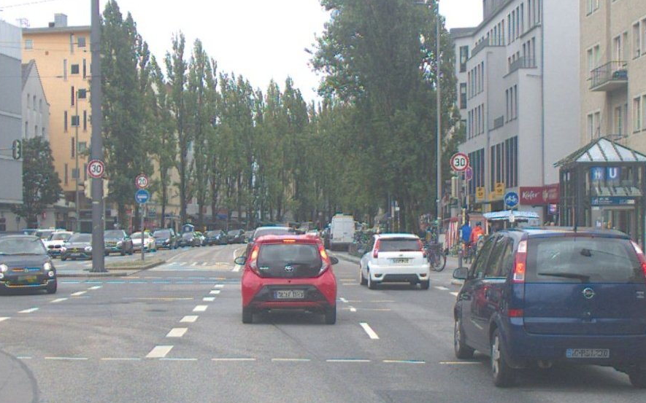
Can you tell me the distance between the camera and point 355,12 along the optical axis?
256ft

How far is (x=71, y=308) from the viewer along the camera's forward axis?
24353 millimetres

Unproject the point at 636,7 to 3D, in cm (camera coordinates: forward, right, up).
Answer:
(6560, 1717, 1013)

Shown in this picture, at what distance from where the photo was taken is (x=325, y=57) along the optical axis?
80.0m

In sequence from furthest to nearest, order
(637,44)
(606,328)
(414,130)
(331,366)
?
1. (414,130)
2. (637,44)
3. (331,366)
4. (606,328)

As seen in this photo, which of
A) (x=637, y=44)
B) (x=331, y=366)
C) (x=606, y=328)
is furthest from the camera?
(x=637, y=44)

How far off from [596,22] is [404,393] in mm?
64539

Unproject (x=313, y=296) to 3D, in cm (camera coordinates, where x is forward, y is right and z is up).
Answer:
(1931, -16, -150)

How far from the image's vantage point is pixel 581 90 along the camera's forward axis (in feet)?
251

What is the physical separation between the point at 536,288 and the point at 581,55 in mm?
67316

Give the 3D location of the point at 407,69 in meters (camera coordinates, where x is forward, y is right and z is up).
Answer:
(78.57, 5.62, 8.35)

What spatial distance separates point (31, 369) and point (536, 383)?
5573 mm

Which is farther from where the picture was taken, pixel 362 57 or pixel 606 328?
pixel 362 57

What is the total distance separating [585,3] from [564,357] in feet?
221

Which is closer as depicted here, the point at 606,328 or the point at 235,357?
the point at 606,328

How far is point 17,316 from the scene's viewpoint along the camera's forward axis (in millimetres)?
22009

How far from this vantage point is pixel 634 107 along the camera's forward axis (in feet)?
216

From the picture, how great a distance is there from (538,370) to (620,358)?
2.34 m

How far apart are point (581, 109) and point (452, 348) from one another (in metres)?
63.0

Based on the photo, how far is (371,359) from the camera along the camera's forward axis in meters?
14.5

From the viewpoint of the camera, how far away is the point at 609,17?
7110cm

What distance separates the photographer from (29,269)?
2967 cm
